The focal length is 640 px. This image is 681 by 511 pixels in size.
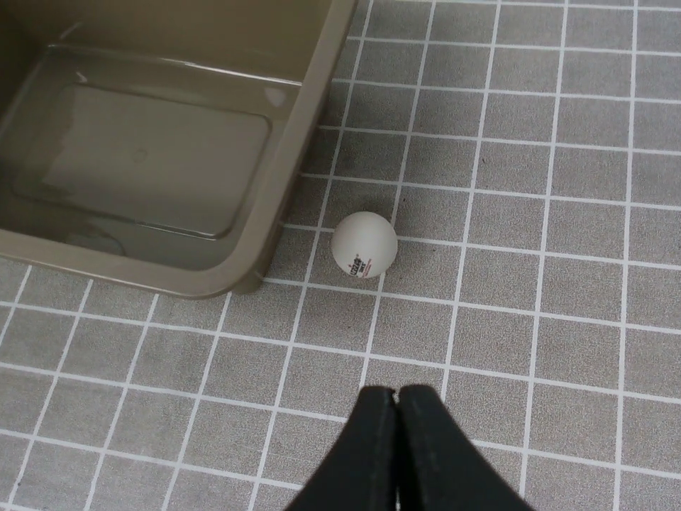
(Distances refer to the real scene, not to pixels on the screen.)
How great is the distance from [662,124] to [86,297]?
0.394 metres

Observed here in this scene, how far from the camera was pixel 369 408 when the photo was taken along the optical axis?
0.104 meters

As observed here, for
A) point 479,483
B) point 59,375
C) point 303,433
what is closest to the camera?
point 479,483

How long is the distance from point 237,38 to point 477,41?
0.170 metres

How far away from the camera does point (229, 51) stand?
18.77 inches

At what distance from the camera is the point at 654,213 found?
382mm

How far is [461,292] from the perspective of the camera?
38.7cm

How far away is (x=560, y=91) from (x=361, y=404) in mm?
376

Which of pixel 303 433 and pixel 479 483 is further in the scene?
pixel 303 433

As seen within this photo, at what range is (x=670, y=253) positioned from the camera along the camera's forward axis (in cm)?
37.1

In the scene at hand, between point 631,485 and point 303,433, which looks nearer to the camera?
point 631,485

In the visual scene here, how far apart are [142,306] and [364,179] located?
16.9cm

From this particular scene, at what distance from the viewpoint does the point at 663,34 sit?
1.404 feet

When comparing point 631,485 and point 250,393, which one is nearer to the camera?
point 631,485

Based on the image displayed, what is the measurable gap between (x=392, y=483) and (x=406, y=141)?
365 mm

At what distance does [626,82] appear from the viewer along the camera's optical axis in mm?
419

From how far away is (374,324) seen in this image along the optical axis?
0.391 meters

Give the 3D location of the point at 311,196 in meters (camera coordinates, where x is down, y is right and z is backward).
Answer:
(-0.040, -0.019, -0.433)

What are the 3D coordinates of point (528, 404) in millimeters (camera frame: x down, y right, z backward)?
(83, 106, -355)

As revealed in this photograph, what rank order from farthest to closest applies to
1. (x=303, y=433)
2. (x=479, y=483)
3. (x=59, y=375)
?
(x=59, y=375) > (x=303, y=433) > (x=479, y=483)

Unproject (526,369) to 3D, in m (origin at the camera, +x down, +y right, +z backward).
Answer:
(0.065, 0.106, -0.363)

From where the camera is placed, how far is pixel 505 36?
0.452m

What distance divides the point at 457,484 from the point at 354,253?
29.4cm
